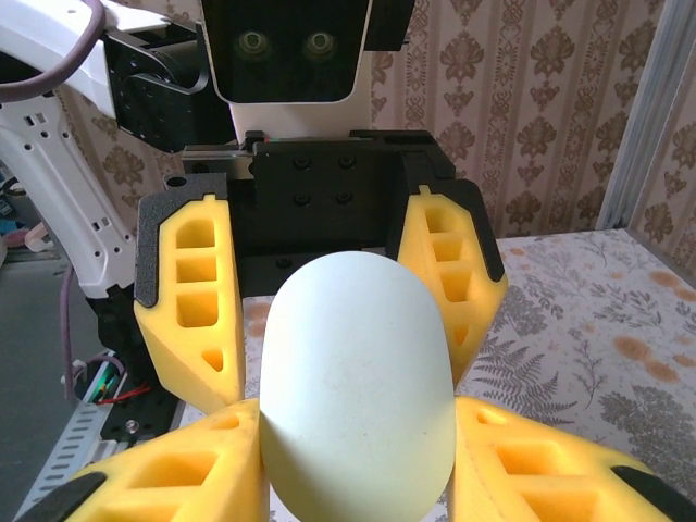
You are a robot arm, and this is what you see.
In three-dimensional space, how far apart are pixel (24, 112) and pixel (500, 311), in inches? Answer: 22.6 in.
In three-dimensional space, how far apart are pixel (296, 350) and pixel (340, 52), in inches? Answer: 3.2 in.
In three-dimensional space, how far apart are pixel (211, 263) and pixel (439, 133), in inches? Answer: 26.1 in.
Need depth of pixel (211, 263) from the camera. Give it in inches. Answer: 4.7 in.
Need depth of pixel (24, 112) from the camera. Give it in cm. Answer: 34.9 cm.
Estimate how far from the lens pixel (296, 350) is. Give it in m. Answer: 0.087 m.
